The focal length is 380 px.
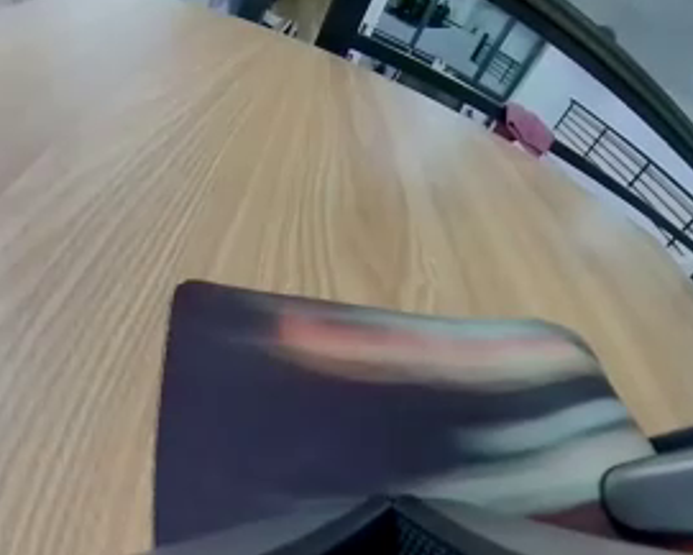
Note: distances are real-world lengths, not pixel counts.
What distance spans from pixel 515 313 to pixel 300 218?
13.5cm

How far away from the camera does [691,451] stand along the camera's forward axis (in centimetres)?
10.0

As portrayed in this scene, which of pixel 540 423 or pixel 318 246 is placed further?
pixel 318 246

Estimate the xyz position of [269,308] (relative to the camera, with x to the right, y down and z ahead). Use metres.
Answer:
(-0.029, 0.011, 0.144)

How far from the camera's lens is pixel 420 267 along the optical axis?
0.678ft

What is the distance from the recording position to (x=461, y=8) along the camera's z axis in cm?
524.8

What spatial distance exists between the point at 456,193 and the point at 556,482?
0.245 metres

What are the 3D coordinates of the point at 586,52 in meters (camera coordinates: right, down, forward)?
(0.439, -0.431, 0.590)

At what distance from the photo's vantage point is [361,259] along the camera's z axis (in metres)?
0.189

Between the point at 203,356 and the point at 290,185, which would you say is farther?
the point at 290,185

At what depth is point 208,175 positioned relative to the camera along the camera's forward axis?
0.187 metres

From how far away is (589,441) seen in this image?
0.485 feet

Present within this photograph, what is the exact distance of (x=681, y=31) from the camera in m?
3.600

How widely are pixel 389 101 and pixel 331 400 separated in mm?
422

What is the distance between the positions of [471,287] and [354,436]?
0.410 feet

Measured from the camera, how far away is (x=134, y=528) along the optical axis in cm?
7.2

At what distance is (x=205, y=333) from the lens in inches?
5.19

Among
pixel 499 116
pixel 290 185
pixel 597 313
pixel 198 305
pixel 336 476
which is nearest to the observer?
pixel 336 476

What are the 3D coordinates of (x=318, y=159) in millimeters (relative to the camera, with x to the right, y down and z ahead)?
(-19, -78, 251)

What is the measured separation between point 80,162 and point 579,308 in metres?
0.326

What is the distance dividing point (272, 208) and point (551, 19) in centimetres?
68.0

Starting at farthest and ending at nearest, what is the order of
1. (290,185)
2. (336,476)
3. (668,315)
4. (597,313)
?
(668,315) > (597,313) > (290,185) > (336,476)

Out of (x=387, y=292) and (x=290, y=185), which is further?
(x=290, y=185)
